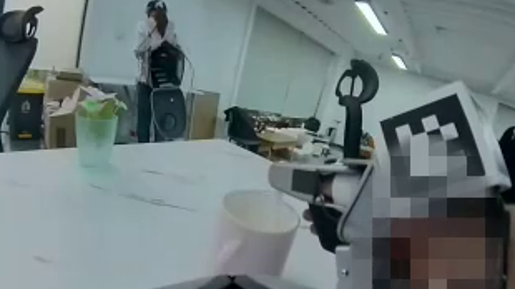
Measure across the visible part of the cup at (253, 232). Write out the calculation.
True span: about 6.7 cm
Edge pixels: (222, 228), (294, 238)
Span in the image = sqrt((294 - 222)^2 + (238 - 228)^2) = 73 px
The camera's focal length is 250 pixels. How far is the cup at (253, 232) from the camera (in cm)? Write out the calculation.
Distance = focal length * true span / span in the image = 250 * 6.7 / 73 = 22.9 cm
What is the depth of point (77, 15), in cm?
237.4
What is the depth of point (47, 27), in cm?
222.1
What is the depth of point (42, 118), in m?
2.257
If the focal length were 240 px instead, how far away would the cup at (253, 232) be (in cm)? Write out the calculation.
Distance = focal length * true span / span in the image = 240 * 6.7 / 73 = 22.0 cm
